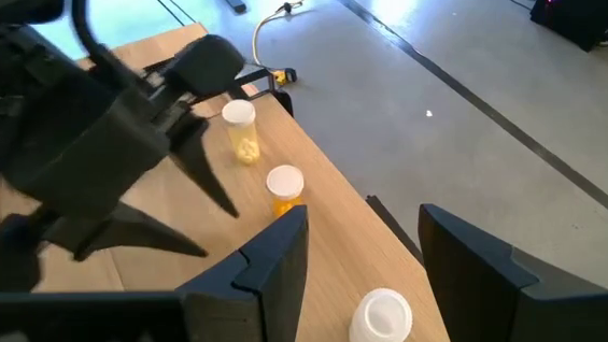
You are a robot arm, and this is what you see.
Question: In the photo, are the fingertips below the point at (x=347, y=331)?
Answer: No

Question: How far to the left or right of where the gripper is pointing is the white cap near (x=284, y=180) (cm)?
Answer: 5cm to the left

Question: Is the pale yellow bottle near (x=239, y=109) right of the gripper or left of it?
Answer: Left

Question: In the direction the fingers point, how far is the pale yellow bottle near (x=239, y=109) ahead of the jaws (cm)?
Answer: 19cm

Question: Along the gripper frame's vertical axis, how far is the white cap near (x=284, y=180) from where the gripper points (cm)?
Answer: 5cm down

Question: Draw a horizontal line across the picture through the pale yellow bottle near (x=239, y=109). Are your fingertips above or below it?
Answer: Below

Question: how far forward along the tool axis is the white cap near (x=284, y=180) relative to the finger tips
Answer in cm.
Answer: 13cm

